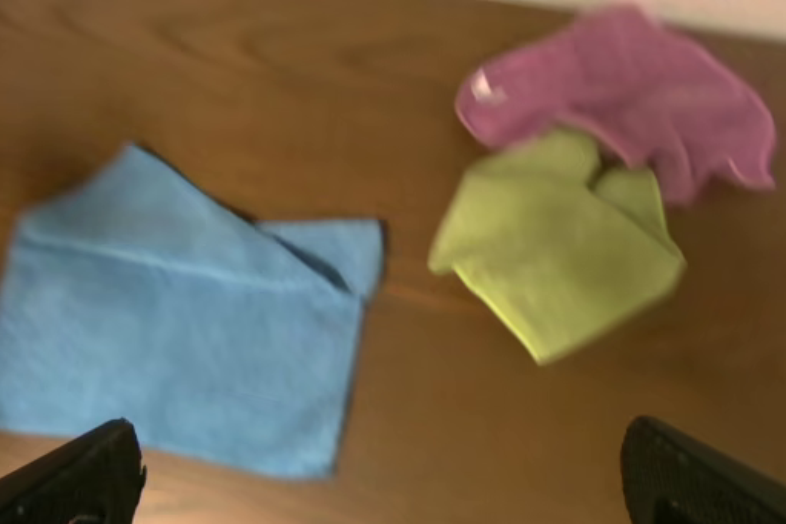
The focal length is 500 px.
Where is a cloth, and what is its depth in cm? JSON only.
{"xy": [174, 323], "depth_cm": 42.2}
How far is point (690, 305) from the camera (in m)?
0.43
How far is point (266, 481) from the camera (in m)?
0.39
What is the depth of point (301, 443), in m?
0.39
